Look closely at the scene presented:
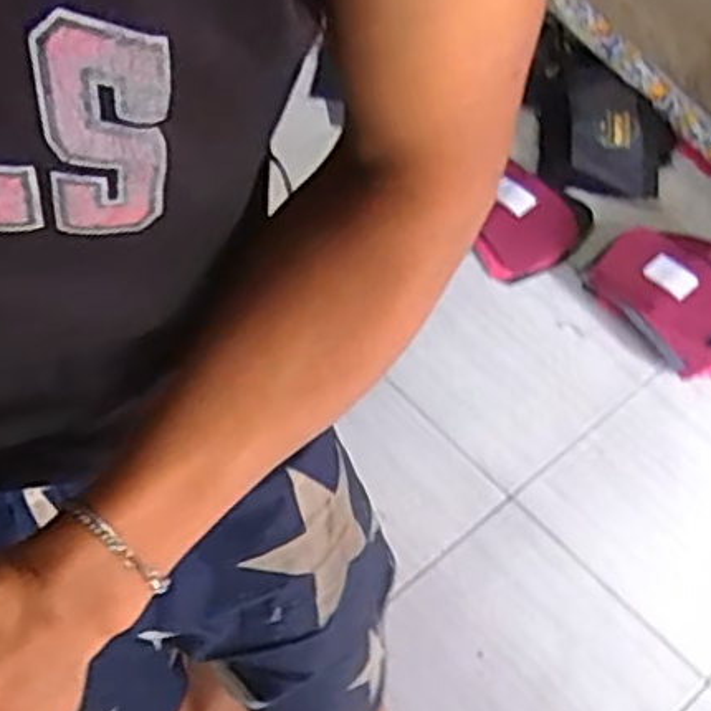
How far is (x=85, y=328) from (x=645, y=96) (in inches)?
60.90

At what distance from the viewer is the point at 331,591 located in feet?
1.993

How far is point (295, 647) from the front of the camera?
610 mm

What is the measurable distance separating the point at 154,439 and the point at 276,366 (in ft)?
0.190

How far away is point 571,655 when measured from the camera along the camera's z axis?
4.123 ft

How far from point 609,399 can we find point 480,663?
0.485 metres

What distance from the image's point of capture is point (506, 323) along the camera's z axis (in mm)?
1592

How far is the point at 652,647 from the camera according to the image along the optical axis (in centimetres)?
124.2

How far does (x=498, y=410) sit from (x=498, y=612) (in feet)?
1.118

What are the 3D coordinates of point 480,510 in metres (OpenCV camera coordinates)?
(0.195, 0.241, 1.391)

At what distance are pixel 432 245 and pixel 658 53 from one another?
4.944 feet

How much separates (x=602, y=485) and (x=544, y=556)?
0.165m

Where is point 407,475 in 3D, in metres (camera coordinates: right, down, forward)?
(0.086, 0.191, 1.425)

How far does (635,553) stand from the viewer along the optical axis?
4.504ft

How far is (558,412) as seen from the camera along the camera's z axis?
148.1 cm

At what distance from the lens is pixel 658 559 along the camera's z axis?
4.492 ft

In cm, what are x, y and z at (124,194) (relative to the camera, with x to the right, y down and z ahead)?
(-6.5, -4.5, 29.3)

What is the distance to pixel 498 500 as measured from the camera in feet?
4.576
